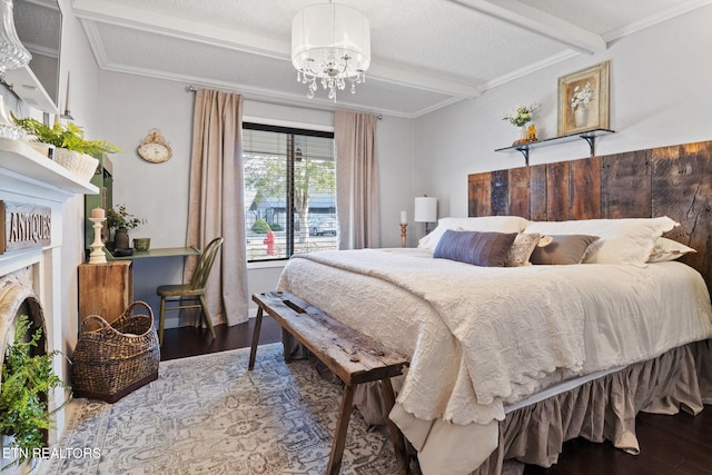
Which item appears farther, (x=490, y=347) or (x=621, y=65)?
(x=621, y=65)

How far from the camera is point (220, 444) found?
1.77 m

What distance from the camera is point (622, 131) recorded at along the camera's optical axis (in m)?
2.83

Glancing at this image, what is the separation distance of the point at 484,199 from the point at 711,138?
178 centimetres

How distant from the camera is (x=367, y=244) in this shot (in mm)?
4621

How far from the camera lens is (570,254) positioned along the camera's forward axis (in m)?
2.33

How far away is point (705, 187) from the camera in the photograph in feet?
7.73

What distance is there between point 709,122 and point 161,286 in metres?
4.43

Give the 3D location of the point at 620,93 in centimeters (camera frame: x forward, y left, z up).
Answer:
(285, -200, 108)

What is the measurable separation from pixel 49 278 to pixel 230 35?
2.06 metres

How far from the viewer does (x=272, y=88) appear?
3.97 m

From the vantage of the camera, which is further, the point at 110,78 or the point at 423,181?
the point at 423,181

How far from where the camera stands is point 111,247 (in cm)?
323

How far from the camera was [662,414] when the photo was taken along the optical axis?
2076mm

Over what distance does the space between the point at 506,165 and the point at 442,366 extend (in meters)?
2.88

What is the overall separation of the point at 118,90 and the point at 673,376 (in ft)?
15.5

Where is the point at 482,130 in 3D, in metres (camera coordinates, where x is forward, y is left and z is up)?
(3.98, -1.33, 1.13)

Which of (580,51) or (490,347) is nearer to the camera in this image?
(490,347)

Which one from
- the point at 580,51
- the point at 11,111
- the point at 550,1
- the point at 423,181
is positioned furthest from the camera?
the point at 423,181

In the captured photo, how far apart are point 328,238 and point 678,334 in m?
3.37

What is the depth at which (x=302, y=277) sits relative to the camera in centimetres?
266

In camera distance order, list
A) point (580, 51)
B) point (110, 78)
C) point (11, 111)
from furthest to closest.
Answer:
1. point (110, 78)
2. point (580, 51)
3. point (11, 111)

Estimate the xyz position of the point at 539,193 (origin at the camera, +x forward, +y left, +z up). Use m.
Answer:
(3.33, -1.62, 0.39)
